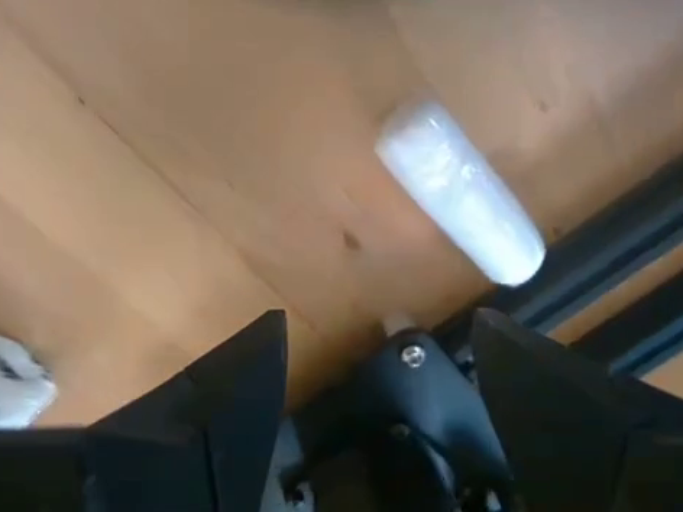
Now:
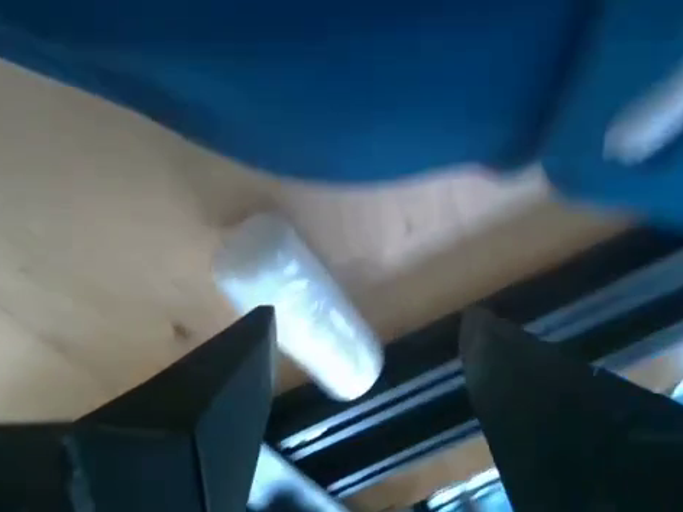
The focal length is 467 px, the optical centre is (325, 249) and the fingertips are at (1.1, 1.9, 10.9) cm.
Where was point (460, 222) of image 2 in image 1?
[590, 95]
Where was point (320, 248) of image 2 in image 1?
[467, 130]
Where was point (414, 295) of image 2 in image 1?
[560, 184]
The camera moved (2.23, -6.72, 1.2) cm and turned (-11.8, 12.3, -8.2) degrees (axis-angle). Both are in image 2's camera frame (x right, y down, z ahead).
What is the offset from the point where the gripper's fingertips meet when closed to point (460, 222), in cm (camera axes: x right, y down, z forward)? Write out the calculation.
In image 1: (590, 95)
Lens distortion: small
With the camera's turn undone = (590, 95) rotated by (11.8, -12.3, 8.2) degrees = (510, 34)
Parallax in y = 34 - 222 = -188 px
Pixels from centre = 34 - 249 = -215 px
Depth = (focal length × move down - pixels from centre × move ahead) / parallax = (467 × (-6.72) - (-215) × 1.2) / (-188) = (-3138.24 - (-258)) / (-188) = -2880.24 / (-188) = 15.3 cm
Right of the camera = (x - centre x) × depth / focal length = (460 - 325) × 15.3 / 467 = 4.4 cm
Down from the camera = (y - centre y) × depth / focal length = (222 - 249) × 15.3 / 467 = -0.9 cm
From the fingertips = (right, down, depth) - fingertips = (4.4, -0.9, 15.3) - (1.1, 1.9, 10.9) = (3.3, -2.8, 4.4) cm
Between the fingers? no
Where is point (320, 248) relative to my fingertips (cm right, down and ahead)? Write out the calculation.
In image 1: (467, 130)
Lens distortion: small
With the camera's turn undone = (467, 130) rotated by (11.8, -12.3, 8.2) degrees = (392, 44)
Parallax in y = 44 - 248 = -204 px
Pixels from centre = 44 - 249 = -205 px
Depth = (focal length × move down - pixels from centre × move ahead) / parallax = (467 × (-6.72) - (-205) × 1.2) / (-204) = (-3138.24 - (-246)) / (-204) = -2892.24 / (-204) = 14.2 cm
Right of the camera = (x - centre x) × depth / focal length = (320 - 325) × 14.2 / 467 = -0.2 cm
Down from the camera = (y - centre y) × depth / focal length = (248 - 249) × 14.2 / 467 = 0.0 cm
From the fingertips = (right, down, depth) - fingertips = (-0.2, 0.0, 14.2) - (1.1, 1.9, 10.9) = (-1.3, -1.9, 3.3) cm
Between the fingers? no
